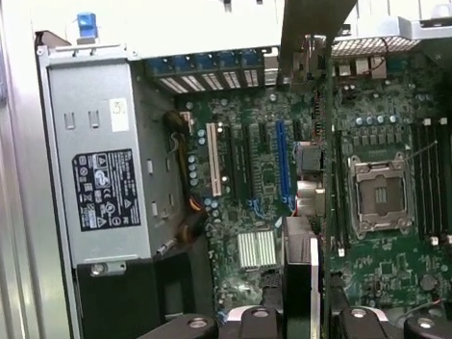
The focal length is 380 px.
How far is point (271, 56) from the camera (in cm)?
34.1
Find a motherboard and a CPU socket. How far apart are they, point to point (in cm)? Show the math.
Motherboard: at (390, 143), depth ≈ 46.0 cm
CPU socket: at (380, 185), depth ≈ 46.0 cm
Gap across the image ≈ 5.2 cm
Depth gap = 46.0 − 46.0 = 0.0 cm
Total distance = √(gap across the image² + depth gap²) = √(5.2² + 0.0²) = 5.2 cm
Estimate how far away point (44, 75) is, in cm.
30.0
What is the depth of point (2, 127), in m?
0.461
